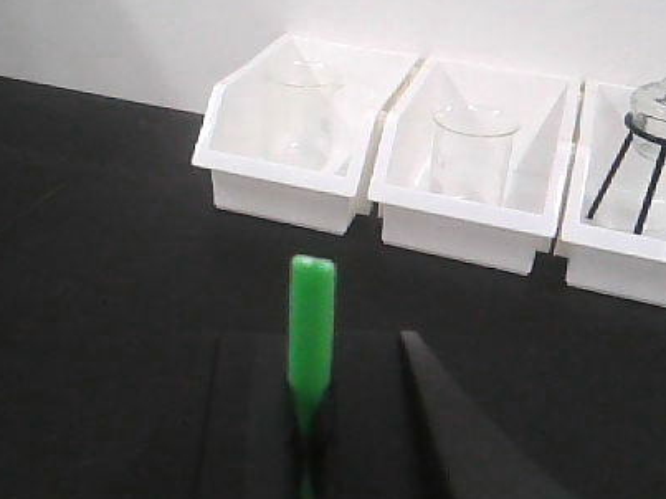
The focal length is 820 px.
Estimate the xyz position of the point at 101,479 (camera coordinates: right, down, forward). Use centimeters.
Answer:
(-13.2, 13.1, 47.9)

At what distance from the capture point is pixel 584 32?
0.79 meters

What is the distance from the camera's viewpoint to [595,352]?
0.61 metres

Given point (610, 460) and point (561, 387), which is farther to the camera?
point (561, 387)

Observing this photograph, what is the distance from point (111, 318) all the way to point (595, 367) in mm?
351

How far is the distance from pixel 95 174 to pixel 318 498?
756mm

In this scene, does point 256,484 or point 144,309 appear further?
point 144,309

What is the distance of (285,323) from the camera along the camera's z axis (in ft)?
2.07

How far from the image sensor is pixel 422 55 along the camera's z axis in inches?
33.10

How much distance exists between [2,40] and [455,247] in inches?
25.36

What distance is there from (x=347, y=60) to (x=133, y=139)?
248 millimetres

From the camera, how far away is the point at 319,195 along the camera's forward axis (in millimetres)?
706

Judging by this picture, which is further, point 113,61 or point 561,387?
point 113,61

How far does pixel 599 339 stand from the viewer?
625 mm

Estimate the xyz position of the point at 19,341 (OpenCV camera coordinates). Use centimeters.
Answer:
(-22.0, 6.4, 57.7)

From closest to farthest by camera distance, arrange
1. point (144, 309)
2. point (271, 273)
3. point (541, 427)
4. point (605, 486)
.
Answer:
1. point (605, 486)
2. point (541, 427)
3. point (144, 309)
4. point (271, 273)

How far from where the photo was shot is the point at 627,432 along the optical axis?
544 millimetres

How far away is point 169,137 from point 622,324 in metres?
0.50

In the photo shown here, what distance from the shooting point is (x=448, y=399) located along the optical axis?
0.328 ft

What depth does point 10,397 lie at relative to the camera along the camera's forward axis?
20.83 inches

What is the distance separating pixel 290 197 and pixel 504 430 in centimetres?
28.3

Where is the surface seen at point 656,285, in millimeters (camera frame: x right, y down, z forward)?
(252, 27, 655)

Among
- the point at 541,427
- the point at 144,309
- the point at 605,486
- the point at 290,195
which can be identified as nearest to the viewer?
the point at 605,486
